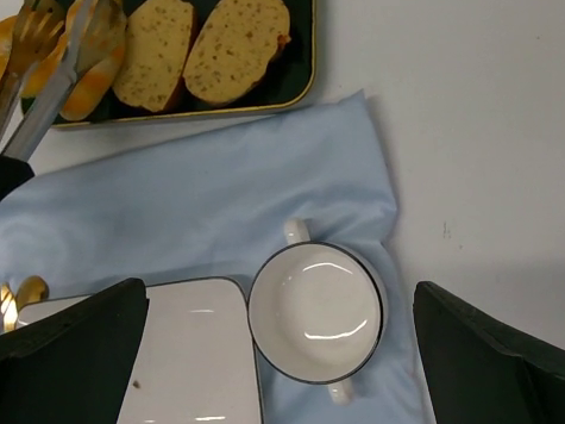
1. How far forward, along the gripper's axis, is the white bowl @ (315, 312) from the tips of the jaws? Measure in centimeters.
about 11.6 centimeters
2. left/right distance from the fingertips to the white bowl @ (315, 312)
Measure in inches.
right 0.8 inches
